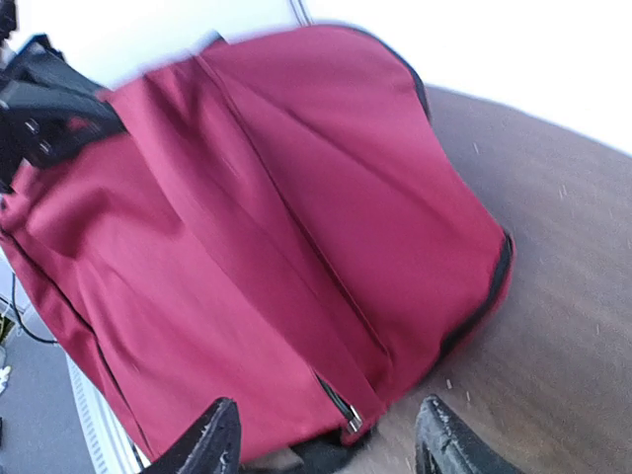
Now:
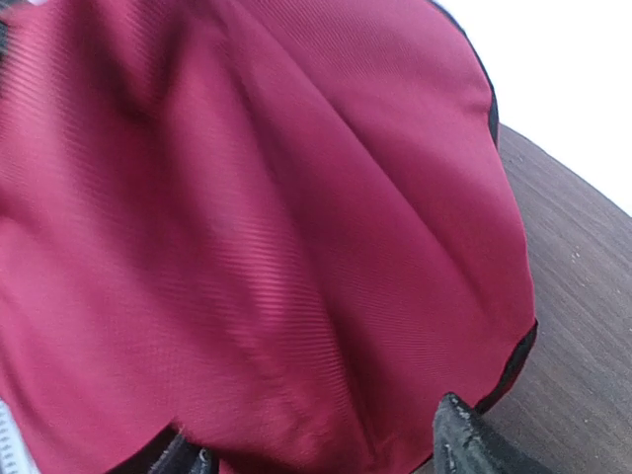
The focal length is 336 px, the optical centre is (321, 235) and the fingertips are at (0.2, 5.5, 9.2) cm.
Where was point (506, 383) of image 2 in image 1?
[494, 297]
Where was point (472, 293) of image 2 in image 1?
[443, 226]
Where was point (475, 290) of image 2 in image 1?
[445, 224]
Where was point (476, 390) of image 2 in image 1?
[469, 298]
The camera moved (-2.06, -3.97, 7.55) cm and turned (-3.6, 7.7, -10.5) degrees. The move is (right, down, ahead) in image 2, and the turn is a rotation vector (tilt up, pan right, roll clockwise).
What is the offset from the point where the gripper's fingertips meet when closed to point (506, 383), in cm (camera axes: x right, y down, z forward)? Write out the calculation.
In image 1: (494, 297)
Lens distortion: too large to triangulate
Depth ≈ 19.2 cm
Right of the camera ≈ 12.8 cm
Down from the camera ≈ 10.3 cm
From the fingertips = (right, down, depth) - fingertips = (12.8, 10.3, 19.2) - (0.2, 5.5, 9.2) = (12.6, 4.8, 10.0) cm
Is that point where the fingertips would close? no
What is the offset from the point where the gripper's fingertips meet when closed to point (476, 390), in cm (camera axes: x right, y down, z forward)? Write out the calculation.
In image 1: (469, 298)
Lens distortion: too large to triangulate
Depth ≈ 16.5 cm
Right of the camera ≈ 9.0 cm
Down from the camera ≈ 9.0 cm
From the fingertips = (right, down, depth) - fingertips = (9.0, 9.0, 16.5) - (0.2, 5.5, 9.2) = (8.8, 3.5, 7.3) cm
Is that point where the fingertips would close? no
